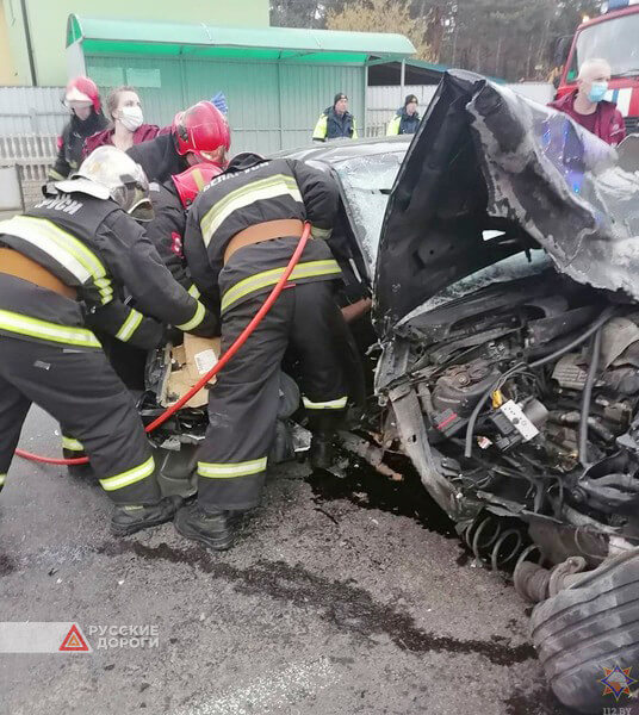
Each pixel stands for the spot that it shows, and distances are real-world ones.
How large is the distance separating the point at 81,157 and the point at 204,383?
344cm

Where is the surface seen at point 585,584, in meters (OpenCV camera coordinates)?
(0.71, 0.60, 1.67)

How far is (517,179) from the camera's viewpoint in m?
1.88

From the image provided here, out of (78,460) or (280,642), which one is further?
(78,460)

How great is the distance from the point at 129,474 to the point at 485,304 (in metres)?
1.67

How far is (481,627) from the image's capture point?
2.15 m

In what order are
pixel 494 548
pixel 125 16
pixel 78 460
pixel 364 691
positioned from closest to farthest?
pixel 364 691 < pixel 494 548 < pixel 78 460 < pixel 125 16

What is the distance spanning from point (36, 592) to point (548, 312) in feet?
7.20

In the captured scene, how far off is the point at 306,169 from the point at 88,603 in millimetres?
1997

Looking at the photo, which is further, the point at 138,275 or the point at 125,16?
the point at 125,16

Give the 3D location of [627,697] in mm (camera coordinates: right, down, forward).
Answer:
(771, 851, 1570)

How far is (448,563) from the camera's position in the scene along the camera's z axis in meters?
2.49

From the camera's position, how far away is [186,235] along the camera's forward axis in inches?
115

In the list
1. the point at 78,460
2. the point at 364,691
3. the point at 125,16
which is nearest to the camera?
the point at 364,691

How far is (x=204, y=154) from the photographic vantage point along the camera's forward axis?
339 centimetres

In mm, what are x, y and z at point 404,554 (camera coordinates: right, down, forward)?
(347, 803, 2557)

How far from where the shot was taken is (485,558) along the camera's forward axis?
2494 millimetres

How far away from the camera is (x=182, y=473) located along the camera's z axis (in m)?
3.11

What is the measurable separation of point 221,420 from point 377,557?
0.86 meters

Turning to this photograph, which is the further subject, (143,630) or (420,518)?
(420,518)

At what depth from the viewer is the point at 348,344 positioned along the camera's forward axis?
2.90 metres

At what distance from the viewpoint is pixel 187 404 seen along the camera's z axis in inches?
114

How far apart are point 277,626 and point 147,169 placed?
3.14 metres
